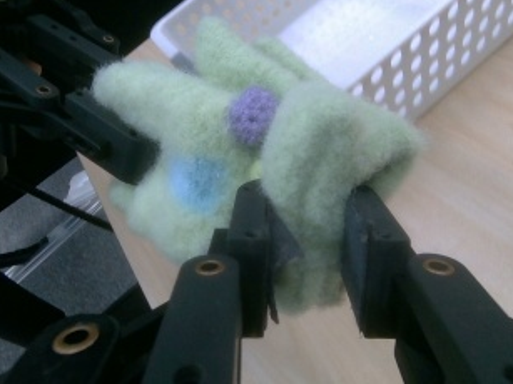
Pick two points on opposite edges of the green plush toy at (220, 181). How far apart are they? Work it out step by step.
Physical size ≈ 8.1 cm
Edge pixels: (180, 260), (289, 50)
Size in pixels = √((289 − 180)² + (260 − 50)²) = 237 px
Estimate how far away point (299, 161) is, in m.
0.084
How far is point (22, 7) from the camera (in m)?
0.161
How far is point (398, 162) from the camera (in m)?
0.093
